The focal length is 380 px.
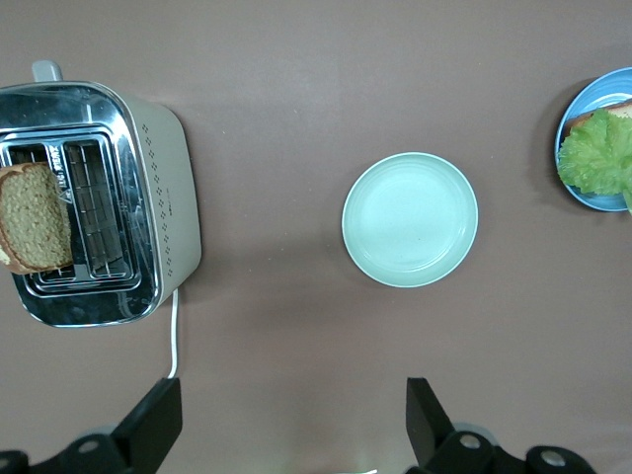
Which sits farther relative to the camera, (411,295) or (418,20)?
(411,295)

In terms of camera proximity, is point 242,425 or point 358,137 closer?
point 358,137

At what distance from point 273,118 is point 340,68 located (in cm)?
11.6

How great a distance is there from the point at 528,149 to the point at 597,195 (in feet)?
0.41

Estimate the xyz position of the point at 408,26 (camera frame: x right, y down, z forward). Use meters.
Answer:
(0.122, -0.295, 0.520)

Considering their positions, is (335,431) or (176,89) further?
(335,431)

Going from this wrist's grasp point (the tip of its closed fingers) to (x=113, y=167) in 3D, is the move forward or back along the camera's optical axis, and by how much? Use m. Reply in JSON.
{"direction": "forward", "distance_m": 0.208}

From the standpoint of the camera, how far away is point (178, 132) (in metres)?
0.50

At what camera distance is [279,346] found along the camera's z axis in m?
0.61

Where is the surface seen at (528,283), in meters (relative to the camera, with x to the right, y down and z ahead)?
(0.332, 0.068, 0.603)

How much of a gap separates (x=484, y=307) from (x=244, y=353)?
0.39 meters

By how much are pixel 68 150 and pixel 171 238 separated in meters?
0.13

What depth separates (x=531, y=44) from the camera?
53.1 centimetres

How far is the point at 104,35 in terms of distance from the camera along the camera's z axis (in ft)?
1.68

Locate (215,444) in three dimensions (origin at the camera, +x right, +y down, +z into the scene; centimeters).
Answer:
(-17.6, 34.7, 64.7)

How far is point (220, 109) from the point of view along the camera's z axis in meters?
0.54

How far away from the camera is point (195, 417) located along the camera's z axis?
2.084 feet

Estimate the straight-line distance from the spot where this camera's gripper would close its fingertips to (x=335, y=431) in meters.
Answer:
0.55

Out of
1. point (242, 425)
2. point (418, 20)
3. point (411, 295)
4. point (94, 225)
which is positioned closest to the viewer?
point (94, 225)

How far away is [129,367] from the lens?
612mm

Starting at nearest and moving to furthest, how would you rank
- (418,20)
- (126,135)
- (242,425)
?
(126,135)
(418,20)
(242,425)

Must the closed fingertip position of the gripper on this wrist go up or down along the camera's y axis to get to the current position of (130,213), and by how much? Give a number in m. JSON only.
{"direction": "up", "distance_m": 0.090}

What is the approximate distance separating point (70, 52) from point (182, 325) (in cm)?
41.6

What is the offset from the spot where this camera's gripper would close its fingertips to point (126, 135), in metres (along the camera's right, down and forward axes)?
(-0.177, -0.165, 0.205)

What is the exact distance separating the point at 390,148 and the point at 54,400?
66.8cm

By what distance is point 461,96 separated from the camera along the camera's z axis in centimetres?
54.2

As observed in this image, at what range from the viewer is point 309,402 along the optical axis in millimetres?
635
